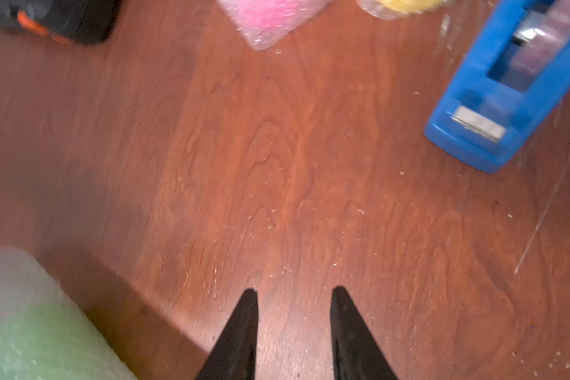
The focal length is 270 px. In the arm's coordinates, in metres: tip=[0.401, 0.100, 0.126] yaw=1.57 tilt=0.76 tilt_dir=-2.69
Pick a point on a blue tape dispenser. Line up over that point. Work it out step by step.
Blue tape dispenser: at (541, 52)
Where the gripper would land: (359, 256)
Offset right in the picture ≈ 0.107 m
Offset up in the picture ≈ 0.108 m
Picture right, in the arm's axes = (cos(yaw), sin(yaw)) = (cos(1.57), sin(1.57)) = (0.001, 1.000)
Picture up, in the arm's axes = (-sin(yaw), cos(yaw)) = (-1.000, 0.001)
Move = offset right × picture right + offset up × picture up = 0.107 × (0.001, 1.000) + 0.108 × (-1.000, 0.001) = (-0.108, 0.107) m
New position = tip + move = (0.401, 0.100) + (-0.108, 0.107) = (0.293, 0.207) m
Length of the move = √((-0.108)² + 0.107²) = 0.152 m
Lined up already (within 0.02 m)? 0.152 ≥ 0.02, so no
